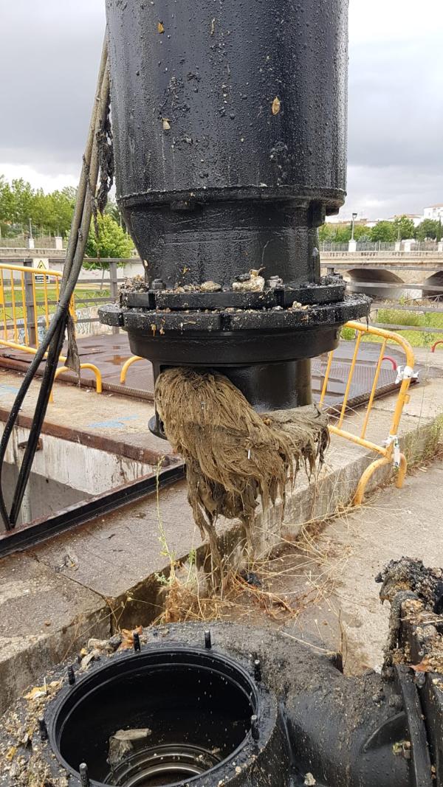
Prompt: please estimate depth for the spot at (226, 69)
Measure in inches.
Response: about 125.0 inches

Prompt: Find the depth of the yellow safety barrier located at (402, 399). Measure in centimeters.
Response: about 392.5 centimeters

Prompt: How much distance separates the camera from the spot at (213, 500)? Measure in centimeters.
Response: about 325.2 centimeters

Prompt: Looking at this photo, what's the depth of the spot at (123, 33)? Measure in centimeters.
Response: about 320.3 centimeters

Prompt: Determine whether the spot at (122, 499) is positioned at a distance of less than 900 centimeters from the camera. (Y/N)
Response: Y

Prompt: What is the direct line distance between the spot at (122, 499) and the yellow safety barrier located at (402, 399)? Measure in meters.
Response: about 1.589 meters

